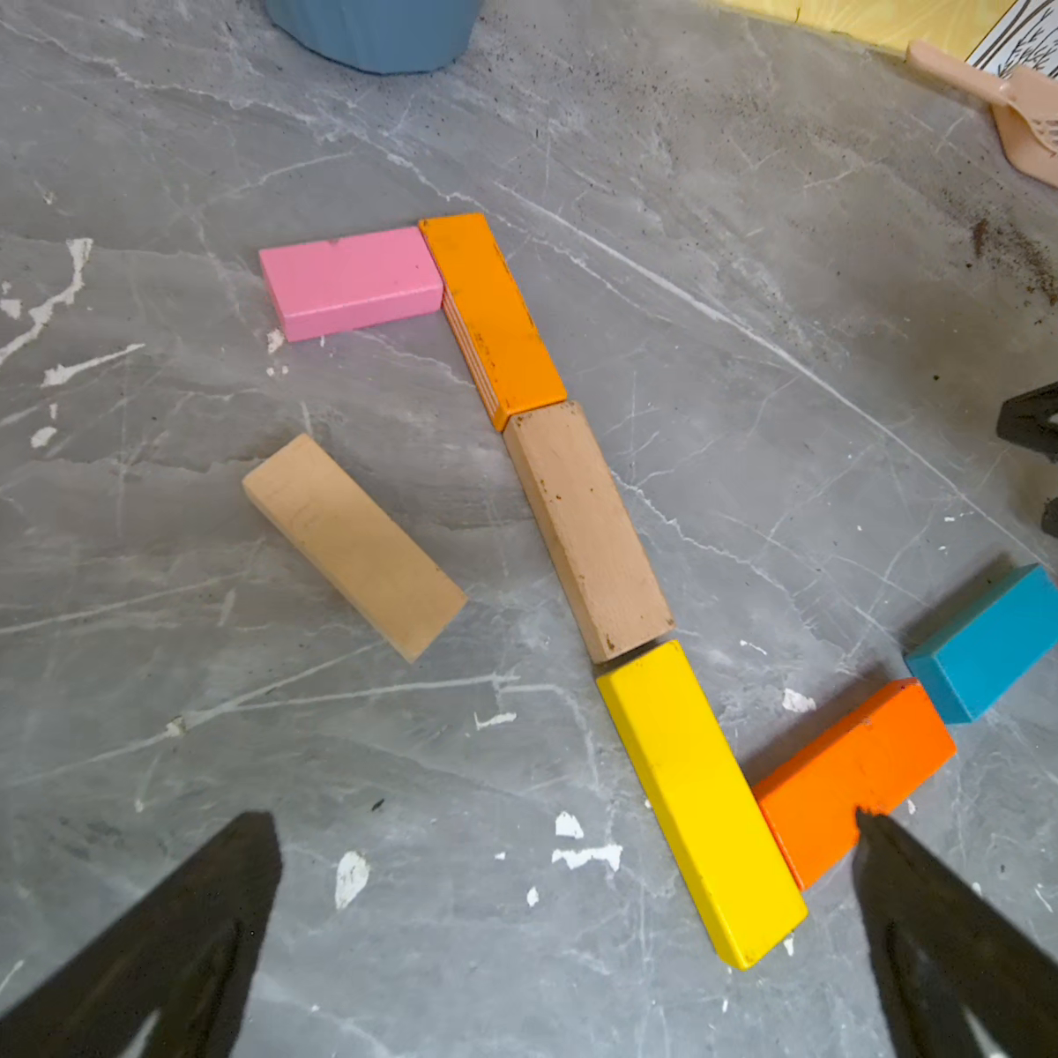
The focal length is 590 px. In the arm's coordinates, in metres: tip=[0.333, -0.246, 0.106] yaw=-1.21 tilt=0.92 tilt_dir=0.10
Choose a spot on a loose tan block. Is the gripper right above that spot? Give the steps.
Loose tan block: at (353, 545)
Spot straight below the gripper: (455, 818)
Gap right in the image ≈ -0.038 m
Gap up in the image ≈ 0.074 m
Image right, in the arm's axes = (cos(yaw), sin(yaw)) = (cos(-1.21), sin(-1.21)) = (0.353, -0.936)
Image up, in the arm's axes = (-sin(yaw), cos(yaw)) = (0.936, 0.353)
Move = gap right × image right + gap up × image up = -0.038 × (0.353, -0.936) + 0.074 × (0.936, 0.353) = (0.056, 0.062) m
Target = tip + move = (0.333, -0.246) + (0.056, 0.062) = (0.389, -0.184) m
Length of the move = √(0.056² + 0.062²) = 0.084 m
Lined up (within 0.02 m)? 0.084 ≥ 0.02, so no
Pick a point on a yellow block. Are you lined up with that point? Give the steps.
Yellow block: at (702, 796)
Spot straight below the gripper: (455, 818)
Gap right in the image ≈ 0.077 m
Gap up in the image ≈ 0.005 m
Image right, in the arm's axes = (cos(yaw), sin(yaw)) = (cos(-1.21), sin(-1.21)) = (0.353, -0.936)
Image up, in the arm's axes = (-sin(yaw), cos(yaw)) = (0.936, 0.353)
Move = gap right × image right + gap up × image up = 0.077 × (0.353, -0.936) + 0.005 × (0.936, 0.353) = (0.032, -0.070) m
Target = tip + move = (0.333, -0.246) + (0.032, -0.070) = (0.365, -0.316) m
Length of the move = √(0.032² + (-0.070)²) = 0.077 m
Lined up (within 0.02 m)? 0.077 ≥ 0.02, so no
